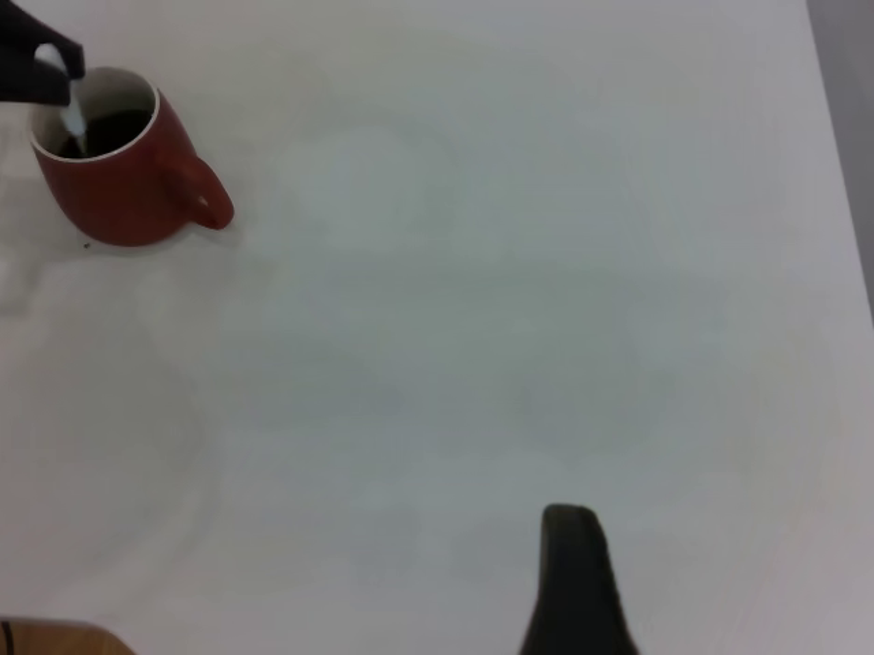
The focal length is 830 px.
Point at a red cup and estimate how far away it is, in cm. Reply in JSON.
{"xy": [115, 169], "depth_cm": 50.9}
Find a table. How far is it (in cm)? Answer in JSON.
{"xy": [519, 273], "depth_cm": 56.5}
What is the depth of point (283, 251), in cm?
57.4
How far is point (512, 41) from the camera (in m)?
0.672
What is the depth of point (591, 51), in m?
0.667
